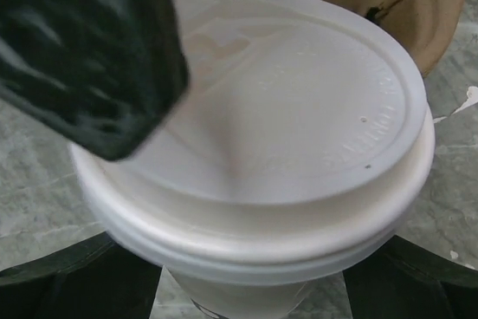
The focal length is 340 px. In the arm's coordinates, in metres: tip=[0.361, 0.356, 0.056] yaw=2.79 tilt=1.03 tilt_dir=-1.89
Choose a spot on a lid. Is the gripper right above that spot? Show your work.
Lid: at (304, 104)
Where the gripper would land: (251, 212)
Error right in the image ≈ 0.019 m
Error up in the image ≈ 0.021 m
Image right, in the arm's axes = (cos(yaw), sin(yaw)) = (cos(2.79), sin(2.79)) = (-0.939, 0.344)
Image up, in the arm's axes = (-sin(yaw), cos(yaw)) = (-0.344, -0.939)
Move = error right × image right + error up × image up = 0.019 × (-0.939, 0.344) + 0.021 × (-0.344, -0.939) = (-0.025, -0.013) m
New position = tip + move = (0.361, 0.356) + (-0.025, -0.013) = (0.336, 0.343) m
Length of the move = √((-0.025)² + (-0.013)²) = 0.028 m
Lined up (within 0.02 m)? 0.028 ≥ 0.02, so no
